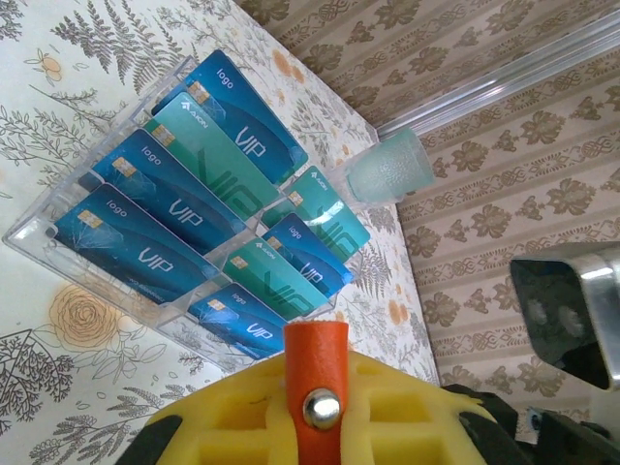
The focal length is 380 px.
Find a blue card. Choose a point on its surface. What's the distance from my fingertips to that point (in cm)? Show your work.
Where the fingertips would meet: pixel (320, 371), depth ≈ 9.4 cm
Blue card: pixel (107, 228), depth ≈ 21.2 cm
Ahead = object depth - fingertip depth = 21.2 - 9.4 = 11.8 cm
Right of the fingertips ≈ -11.8 cm
Down from the fingertips ≈ -3.7 cm
Straight-line distance = sqrt(ahead^2 + right^2 + down^2) = sqrt(11.8^2 + (-11.8)^2 + (-3.7)^2) = 17.1 cm
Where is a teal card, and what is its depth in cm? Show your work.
Position in the image: (181, 126)
Edges: (164, 108), (263, 208)
Apparent size = sqrt((263 - 164)^2 + (208 - 108)^2) = 141 px
Real size ≈ 8.5 cm
Distance = focal length * real size / apparent size = 380 * 8.5 / 141 = 22.9 cm
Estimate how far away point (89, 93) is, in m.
0.26
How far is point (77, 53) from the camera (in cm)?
26.5
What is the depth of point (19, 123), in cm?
21.9
